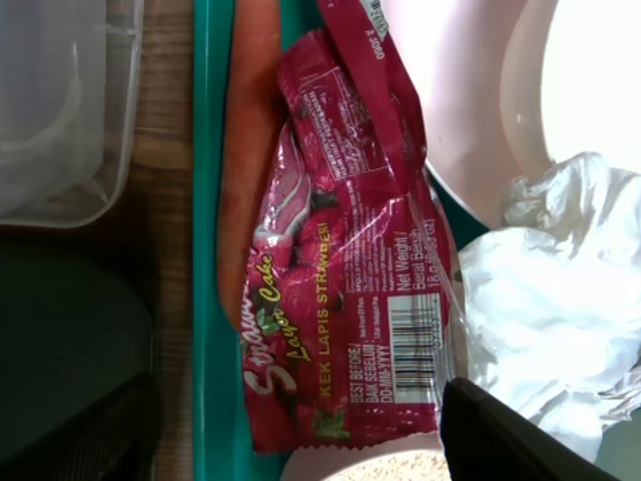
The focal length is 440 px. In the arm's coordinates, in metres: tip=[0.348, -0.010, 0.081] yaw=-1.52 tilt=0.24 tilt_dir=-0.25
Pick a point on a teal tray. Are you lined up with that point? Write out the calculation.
Teal tray: at (207, 201)
Where the gripper would land: (290, 312)
Error right in the image ~ -0.029 m
Error up in the image ~ 0.034 m
Image right, in the arm's axes = (cos(yaw), sin(yaw)) = (cos(-1.52), sin(-1.52)) = (0.051, -0.999)
Image up, in the arm's axes = (-sin(yaw), cos(yaw)) = (0.999, 0.051)
Move = error right * image right + error up * image up = -0.029 * (0.051, -0.999) + 0.034 * (0.999, 0.051) = (0.032, 0.031) m
New position = tip + move = (0.348, -0.010) + (0.032, 0.031) = (0.380, 0.021) m
Distance to move = sqrt(0.032**2 + 0.031**2) = 0.045 m
Lined up (within 0.02 m)? 0.045 >= 0.02, so no
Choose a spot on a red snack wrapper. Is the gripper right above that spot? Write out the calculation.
Red snack wrapper: at (335, 267)
Where the gripper would land: (290, 312)
Error right in the image ~ 0.015 m
Error up in the image ~ 0.013 m
Image right, in the arm's axes = (cos(yaw), sin(yaw)) = (cos(-1.52), sin(-1.52)) = (0.051, -0.999)
Image up, in the arm's axes = (-sin(yaw), cos(yaw)) = (0.999, 0.051)
Move = error right * image right + error up * image up = 0.015 * (0.051, -0.999) + 0.013 * (0.999, 0.051) = (0.014, -0.014) m
New position = tip + move = (0.348, -0.010) + (0.014, -0.014) = (0.362, -0.024) m
Distance to move = sqrt(0.014**2 + (-0.014)**2) = 0.01980 m
Lined up (within 0.02 m)? 0.01980 < 0.02, so yes
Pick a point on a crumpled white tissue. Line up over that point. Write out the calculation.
Crumpled white tissue: at (545, 307)
Where the gripper would land: (290, 312)
Error right in the image ~ 0.074 m
Error up in the image ~ 0.007 m
Image right, in the arm's axes = (cos(yaw), sin(yaw)) = (cos(-1.52), sin(-1.52)) = (0.051, -0.999)
Image up, in the arm's axes = (-sin(yaw), cos(yaw)) = (0.999, 0.051)
Move = error right * image right + error up * image up = 0.074 * (0.051, -0.999) + 0.007 * (0.999, 0.051) = (0.011, -0.074) m
New position = tip + move = (0.348, -0.010) + (0.011, -0.074) = (0.359, -0.084) m
Distance to move = sqrt(0.011**2 + (-0.074)**2) = 0.075 m
Lined up to begin with (within 0.02 m)? 0.075 >= 0.02, so no
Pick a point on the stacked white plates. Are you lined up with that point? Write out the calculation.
Stacked white plates: at (637, 92)
Where the gripper would land: (290, 312)
Error right in the image ~ 0.134 m
Error up in the image ~ 0.074 m
Image right, in the arm's axes = (cos(yaw), sin(yaw)) = (cos(-1.52), sin(-1.52)) = (0.051, -0.999)
Image up, in the arm's axes = (-sin(yaw), cos(yaw)) = (0.999, 0.051)
Move = error right * image right + error up * image up = 0.134 * (0.051, -0.999) + 0.074 * (0.999, 0.051) = (0.081, -0.130) m
New position = tip + move = (0.348, -0.010) + (0.081, -0.130) = (0.429, -0.140) m
Distance to move = sqrt(0.081**2 + (-0.130)**2) = 0.153 m
Lined up (within 0.02 m)? 0.153 >= 0.02, so no
